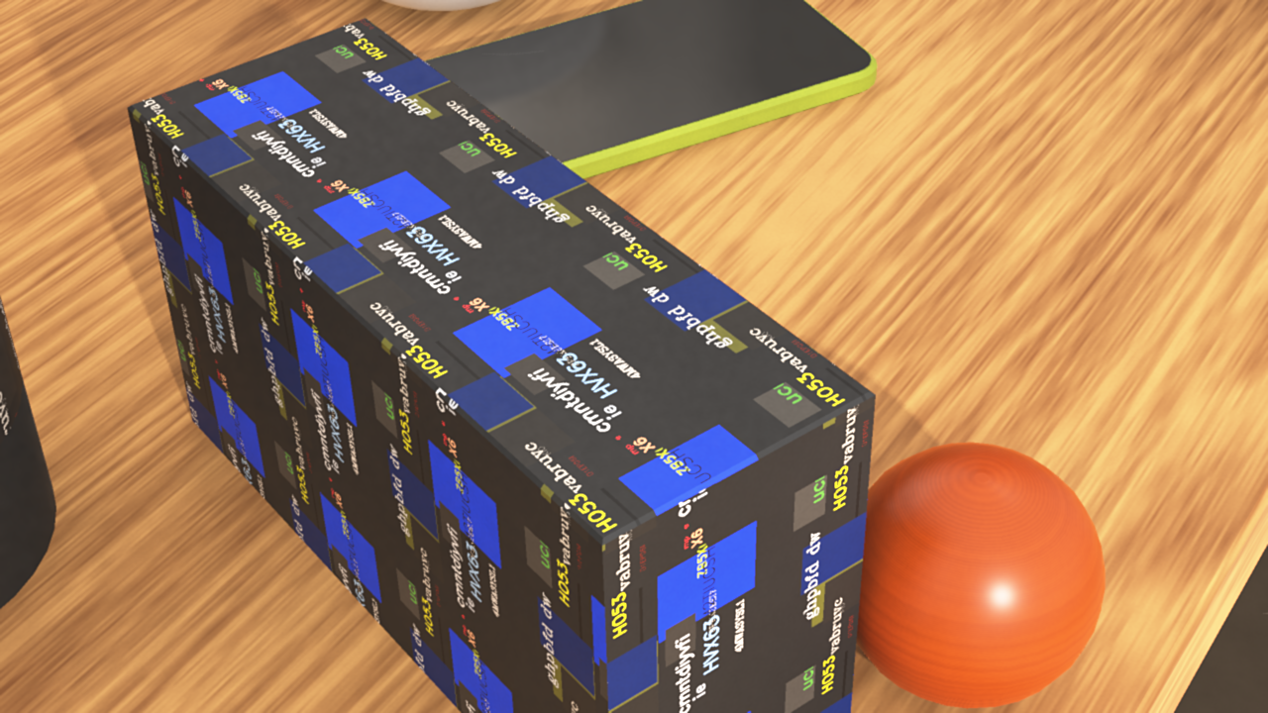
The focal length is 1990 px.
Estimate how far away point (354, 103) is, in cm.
45.2
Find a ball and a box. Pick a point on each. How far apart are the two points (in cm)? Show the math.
Ball: pixel (977, 575), depth ≈ 40.0 cm
Box: pixel (503, 396), depth ≈ 37.2 cm
Offset across the image ≈ 10.0 cm
Depth offset = 40.0 - 37.2 = 2.8 cm
Straight-line distance = sqrt(offset across the image^2 + depth offset^2) = sqrt(10.0^2 + 2.8^2) = 10.4 cm
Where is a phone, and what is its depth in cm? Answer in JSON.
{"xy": [660, 76], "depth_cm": 62.7}
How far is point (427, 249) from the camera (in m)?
0.41
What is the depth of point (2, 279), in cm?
56.4
